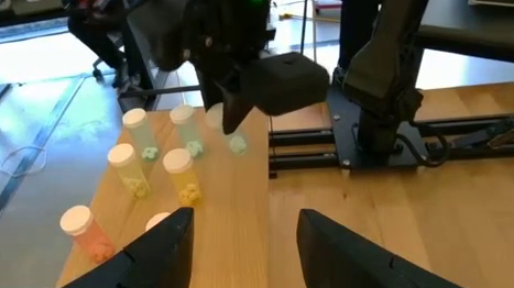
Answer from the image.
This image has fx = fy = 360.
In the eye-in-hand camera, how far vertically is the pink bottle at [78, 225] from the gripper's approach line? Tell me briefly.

About 11 cm down.

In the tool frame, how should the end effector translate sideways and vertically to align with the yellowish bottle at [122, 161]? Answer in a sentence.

It's 10 cm left and 6 cm down in the gripper's frame.

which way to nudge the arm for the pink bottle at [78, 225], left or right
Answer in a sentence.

For the pink bottle at [78, 225], it's left.

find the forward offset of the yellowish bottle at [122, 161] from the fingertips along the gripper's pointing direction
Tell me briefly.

Around 24 cm forward.

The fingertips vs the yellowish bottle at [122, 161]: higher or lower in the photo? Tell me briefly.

In the photo, the fingertips appear lower than the yellowish bottle at [122, 161].

